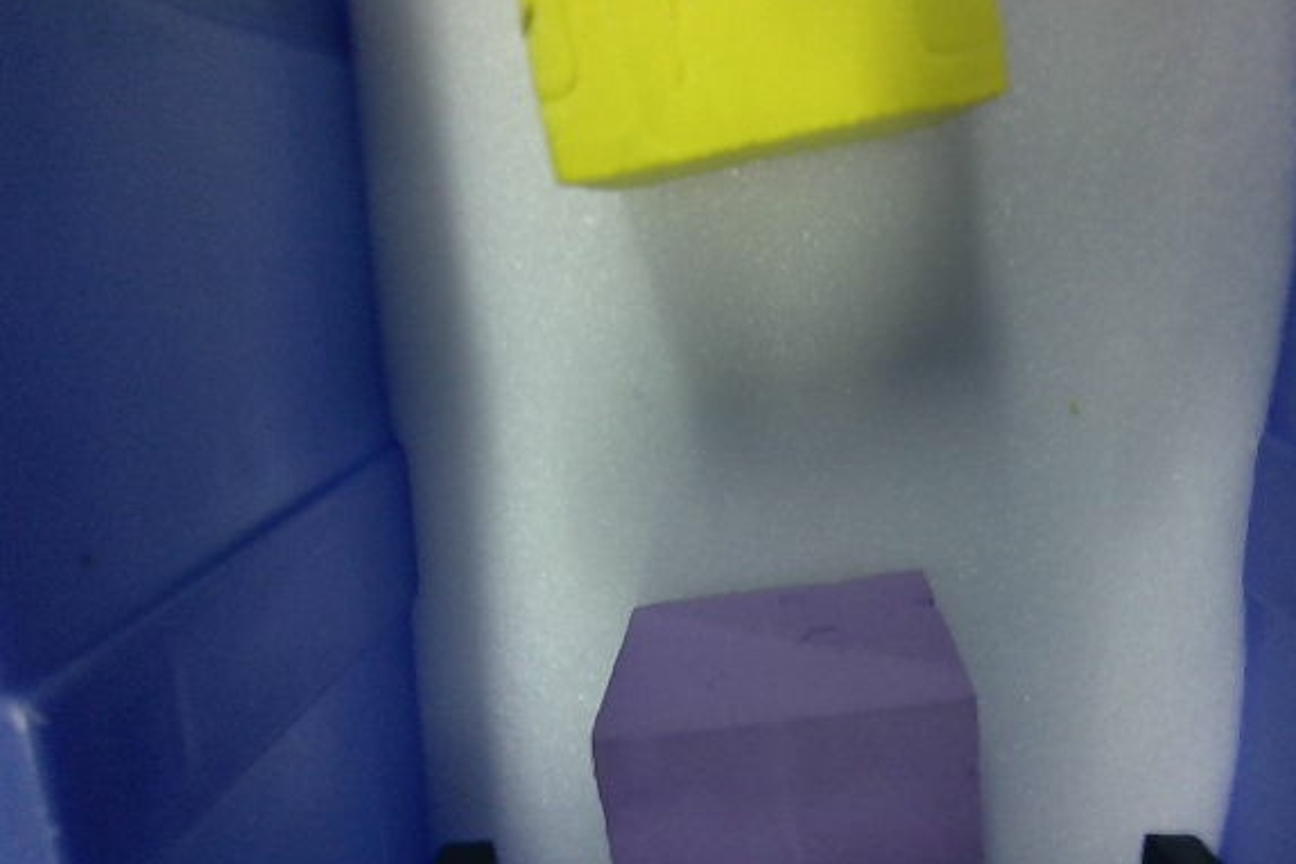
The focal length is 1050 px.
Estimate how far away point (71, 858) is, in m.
0.115
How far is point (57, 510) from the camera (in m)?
0.115
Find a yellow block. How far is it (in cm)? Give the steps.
Position in the image: (761, 46)
Endpoints: (530, 64), (1005, 64)
Size in pixels = 1005 - 530 = 475 px
Real size ≈ 5.9 cm
Distance = focal length × real size / size in pixels = 1050 × 5.9 / 475 = 13.0 cm
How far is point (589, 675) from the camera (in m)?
0.215
